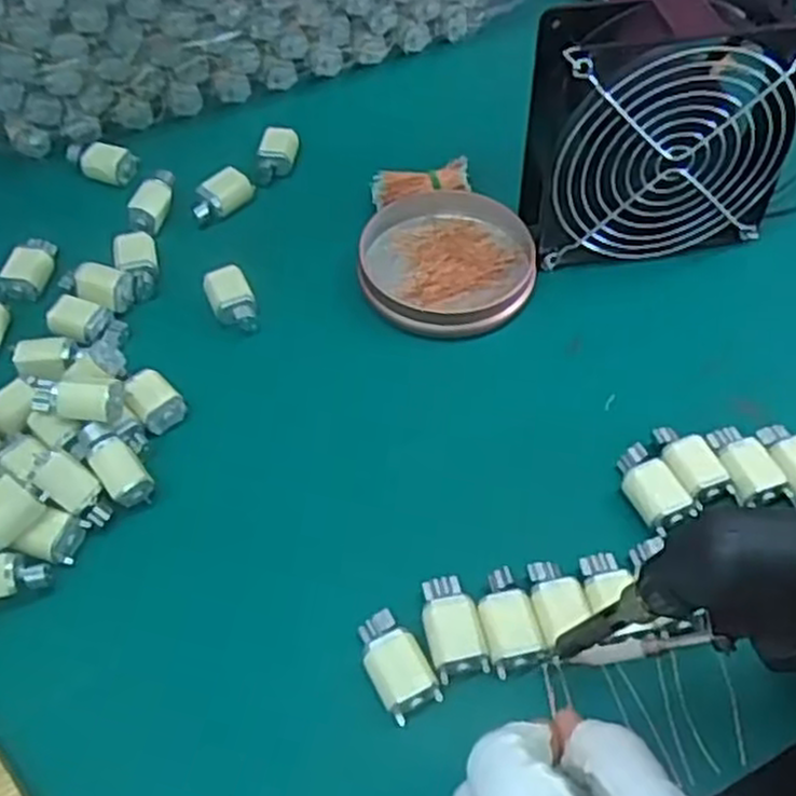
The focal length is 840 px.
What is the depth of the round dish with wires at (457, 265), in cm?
43.5
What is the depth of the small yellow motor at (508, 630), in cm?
31.5
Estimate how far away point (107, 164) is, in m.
0.475
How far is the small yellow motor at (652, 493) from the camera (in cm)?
35.2
